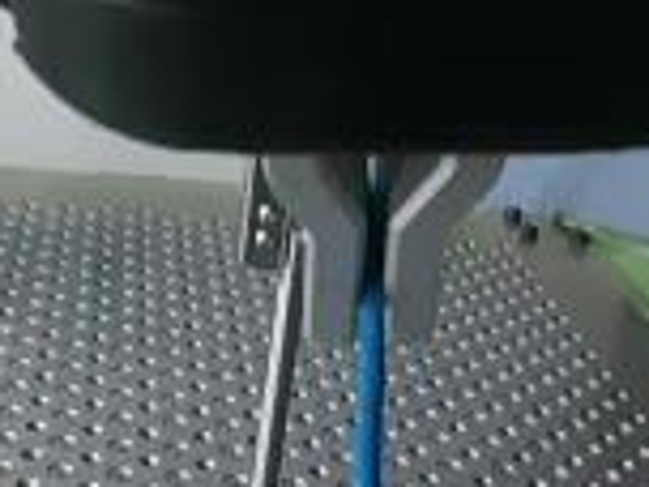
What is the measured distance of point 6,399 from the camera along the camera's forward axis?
47.1 cm

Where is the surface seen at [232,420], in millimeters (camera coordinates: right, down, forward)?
(-34, 66, 481)

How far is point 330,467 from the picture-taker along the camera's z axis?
458 millimetres

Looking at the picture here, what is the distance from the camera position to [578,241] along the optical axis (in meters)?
0.744

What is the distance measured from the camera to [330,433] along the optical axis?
0.486 meters

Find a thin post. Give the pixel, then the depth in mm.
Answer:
[266,442], 365 mm

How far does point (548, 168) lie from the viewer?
38.84 inches

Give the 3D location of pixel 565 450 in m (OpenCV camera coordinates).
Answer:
(0.091, 0.079, 0.496)

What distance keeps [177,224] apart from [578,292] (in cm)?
21.0

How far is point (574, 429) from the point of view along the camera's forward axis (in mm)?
516

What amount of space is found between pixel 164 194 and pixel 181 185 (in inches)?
0.71

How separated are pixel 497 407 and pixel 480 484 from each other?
0.062 metres

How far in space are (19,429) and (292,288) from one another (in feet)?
0.505

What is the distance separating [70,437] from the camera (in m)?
0.452

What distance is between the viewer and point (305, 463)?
1.501 feet
